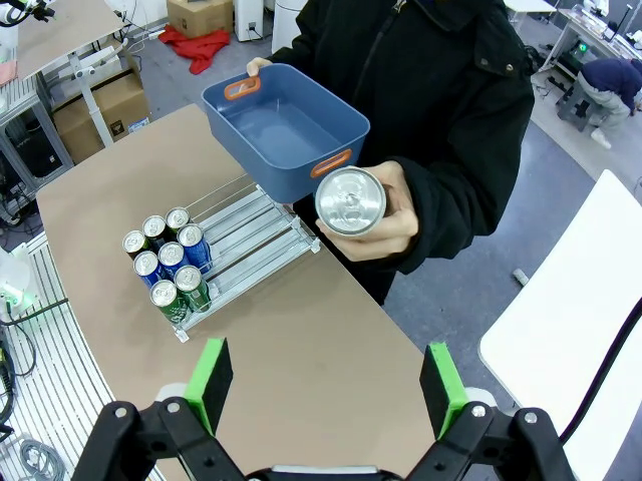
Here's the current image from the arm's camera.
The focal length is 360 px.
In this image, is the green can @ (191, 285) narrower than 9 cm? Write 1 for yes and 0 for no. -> 1
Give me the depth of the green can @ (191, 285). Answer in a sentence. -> The camera sees the green can @ (191, 285) at a depth of 63.1 cm.
